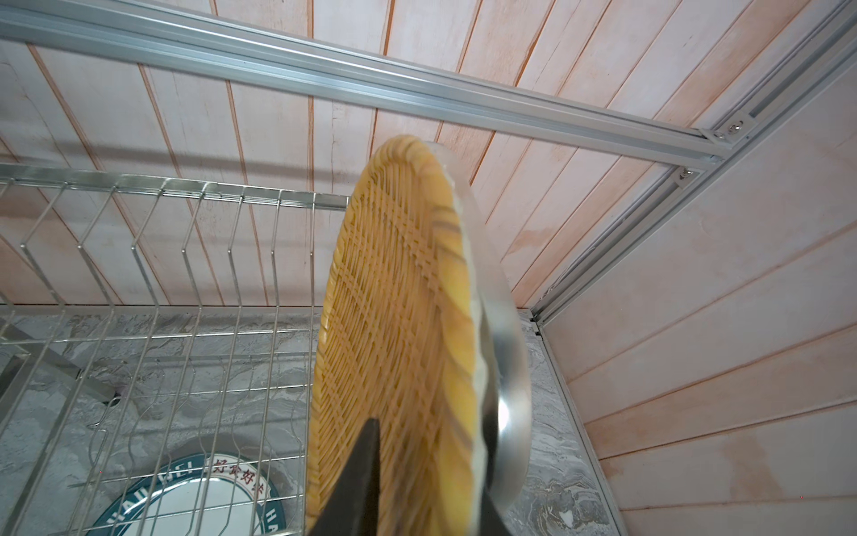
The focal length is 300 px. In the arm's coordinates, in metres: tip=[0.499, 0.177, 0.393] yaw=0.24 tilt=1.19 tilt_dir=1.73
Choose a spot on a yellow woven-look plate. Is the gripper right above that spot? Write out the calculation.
Yellow woven-look plate: at (400, 363)
Where the gripper would land: (404, 434)
Gap right in the image ≈ -0.001 m
Gap up in the image ≈ 0.021 m
Image right, in the arm's axes = (cos(yaw), sin(yaw)) = (cos(0.24), sin(0.24)) = (0.971, 0.238)
Image up, in the arm's axes = (-sin(yaw), cos(yaw)) = (-0.238, 0.971)
Move = gap right × image right + gap up × image up = -0.001 × (0.971, 0.238) + 0.021 × (-0.238, 0.971) = (-0.006, 0.020) m
Target = tip + move = (0.499, 0.177) + (-0.006, 0.020) = (0.493, 0.197) m
Distance to move = √((-0.006)² + 0.020²) = 0.021 m
Lined up (within 0.02 m)? 0.021 ≥ 0.02, so no
